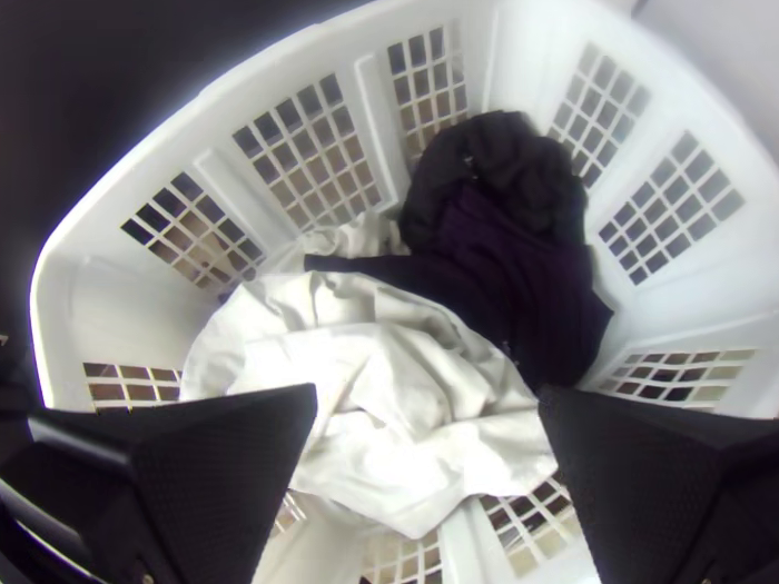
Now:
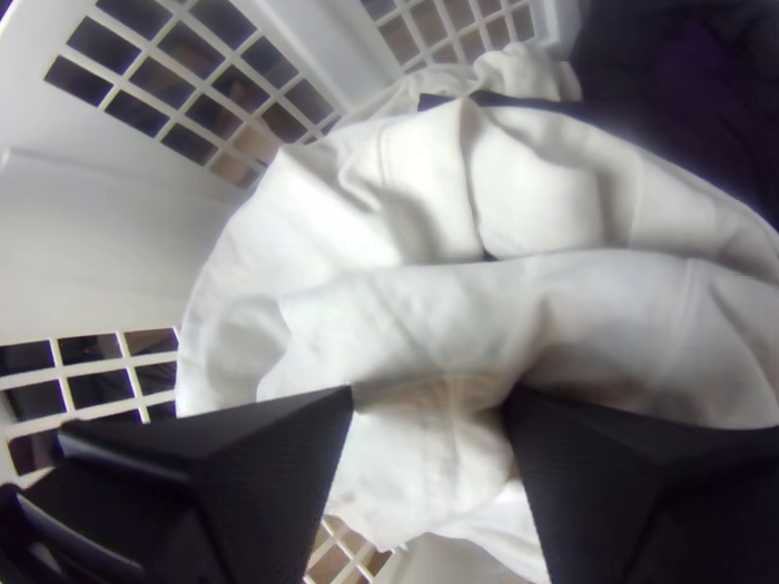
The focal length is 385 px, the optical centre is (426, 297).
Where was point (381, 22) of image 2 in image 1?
[288, 208]
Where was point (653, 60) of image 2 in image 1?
[438, 219]
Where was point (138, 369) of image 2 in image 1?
[158, 387]
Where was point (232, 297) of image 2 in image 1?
[213, 351]
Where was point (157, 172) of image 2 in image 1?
[169, 282]
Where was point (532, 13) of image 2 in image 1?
[378, 189]
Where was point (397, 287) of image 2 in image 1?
[287, 341]
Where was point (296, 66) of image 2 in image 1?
[244, 231]
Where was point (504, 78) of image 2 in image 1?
[349, 242]
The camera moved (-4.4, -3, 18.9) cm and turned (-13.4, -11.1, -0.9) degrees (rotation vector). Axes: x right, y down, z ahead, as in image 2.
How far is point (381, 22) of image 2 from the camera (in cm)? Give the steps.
In image 1: (288, 208)
Lens distortion: too large to triangulate
Estimated depth ≈ 16.7 cm
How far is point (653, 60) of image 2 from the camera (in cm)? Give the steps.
In image 1: (438, 219)
Lens distortion: too large to triangulate
Estimated depth ≈ 16.0 cm
